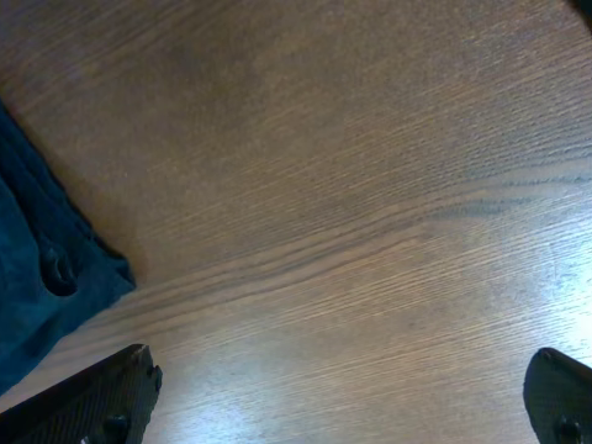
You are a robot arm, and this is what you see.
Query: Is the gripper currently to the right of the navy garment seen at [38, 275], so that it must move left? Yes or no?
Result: Yes.
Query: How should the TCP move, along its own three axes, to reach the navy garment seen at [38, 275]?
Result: Left by 0.222 metres, down by 0.086 metres, forward by 0.174 metres.
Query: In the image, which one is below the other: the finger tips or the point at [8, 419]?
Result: The point at [8, 419].
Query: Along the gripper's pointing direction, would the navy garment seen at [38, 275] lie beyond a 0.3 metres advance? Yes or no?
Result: No.
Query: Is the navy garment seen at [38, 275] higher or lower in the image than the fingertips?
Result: Higher.
